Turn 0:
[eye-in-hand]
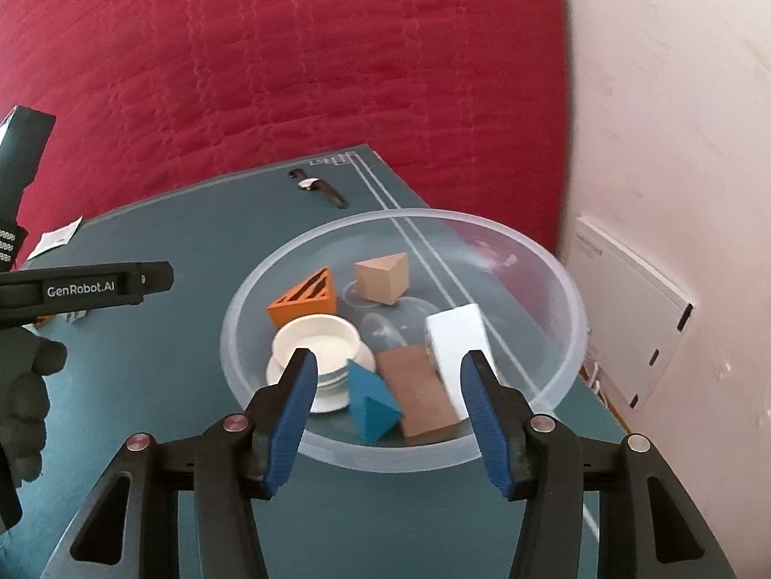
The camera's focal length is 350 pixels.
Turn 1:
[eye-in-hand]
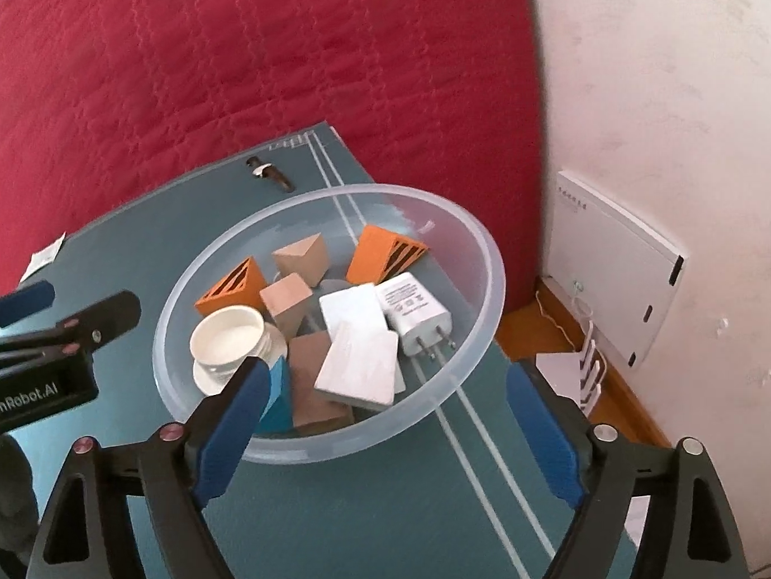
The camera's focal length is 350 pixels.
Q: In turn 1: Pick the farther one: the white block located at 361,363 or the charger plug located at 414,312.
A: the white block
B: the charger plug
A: B: the charger plug
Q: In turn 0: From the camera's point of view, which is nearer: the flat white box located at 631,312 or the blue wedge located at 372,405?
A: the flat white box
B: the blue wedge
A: B: the blue wedge
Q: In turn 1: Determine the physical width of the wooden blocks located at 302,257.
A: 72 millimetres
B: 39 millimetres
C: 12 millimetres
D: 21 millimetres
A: B: 39 millimetres
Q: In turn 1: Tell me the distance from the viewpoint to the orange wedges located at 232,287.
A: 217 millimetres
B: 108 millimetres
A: A: 217 millimetres
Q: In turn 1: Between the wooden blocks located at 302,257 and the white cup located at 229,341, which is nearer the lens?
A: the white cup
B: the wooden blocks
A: A: the white cup
